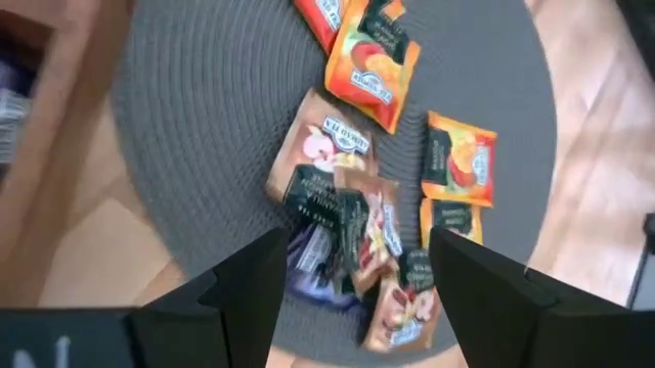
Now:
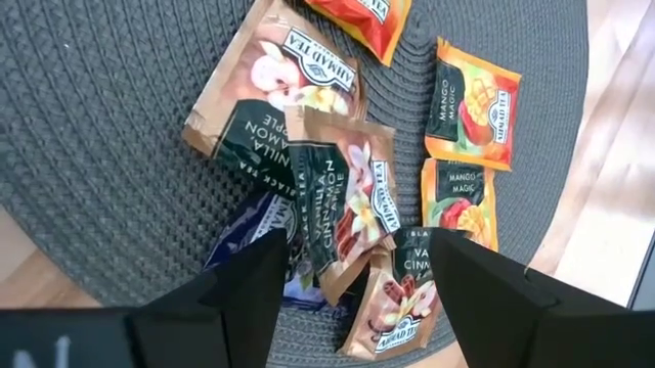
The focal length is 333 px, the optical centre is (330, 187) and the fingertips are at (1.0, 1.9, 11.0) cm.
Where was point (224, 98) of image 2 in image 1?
[287, 164]
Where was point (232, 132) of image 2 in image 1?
[293, 186]
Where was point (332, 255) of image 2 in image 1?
[357, 267]
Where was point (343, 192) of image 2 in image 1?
[365, 224]
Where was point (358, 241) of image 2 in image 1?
[374, 259]
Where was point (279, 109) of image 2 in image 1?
[323, 170]
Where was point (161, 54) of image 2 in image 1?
[246, 135]
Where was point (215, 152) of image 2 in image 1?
[284, 200]
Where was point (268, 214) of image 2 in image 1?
[313, 238]
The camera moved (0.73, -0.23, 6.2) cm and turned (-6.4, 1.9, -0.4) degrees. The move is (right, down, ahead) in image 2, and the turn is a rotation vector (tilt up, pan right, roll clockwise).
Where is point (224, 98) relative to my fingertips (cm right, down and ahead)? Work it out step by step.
In image 1: (287, 164)
Lens distortion: small
Corrected for the turn = (287, 164) rotated by (6.4, -1.9, 0.4) degrees = (275, 126)
Disparity in x = 275 − 224 = 51 px
Pixels from centre = 275 − 330 = -55 px
Depth = (focal length × move right − pixels from centre × move ahead) / disparity = (333 × 0.73 − (-55) × 6.2) / 51 = (243.09 − (-341)) / 51 = 584.09 / 51 = 11.5 cm
Right of the camera = (x − centre x) × depth / focal length = (224 − 330) × 11.5 / 333 = -3.7 cm
Down from the camera = (y − centre y) × depth / focal length = (98 − 187) × 11.5 / 333 = -3.1 cm
Offset = (right, down, depth) − fingertips = (-3.7, -3.1, 11.5) − (1.0, 1.9, 11.0) = (-4.7, -5.0, 0.5) cm
Between the fingers? no
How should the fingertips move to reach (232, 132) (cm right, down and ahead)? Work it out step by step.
In image 1: (293, 186)
Lens distortion: small
Corrected for the turn = (293, 186) rotated by (6.4, -1.9, 0.4) degrees = (282, 148)
Disparity in x = 282 − 232 = 50 px
Pixels from centre = 282 − 330 = -48 px
Depth = (focal length × move right − pixels from centre × move ahead) / disparity = (333 × 0.73 − (-48) × 6.2) / 50 = (243.09 − (-297.6)) / 50 = 540.69 / 50 = 10.8 cm
Right of the camera = (x − centre x) × depth / focal length = (232 − 330) × 10.8 / 333 = -3.2 cm
Down from the camera = (y − centre y) × depth / focal length = (132 − 187) × 10.8 / 333 = -1.8 cm
Offset = (right, down, depth) − fingertips = (-3.2, -1.8, 10.8) − (1.0, 1.9, 11.0) = (-4.2, -3.7, -0.2) cm
Between the fingers? no
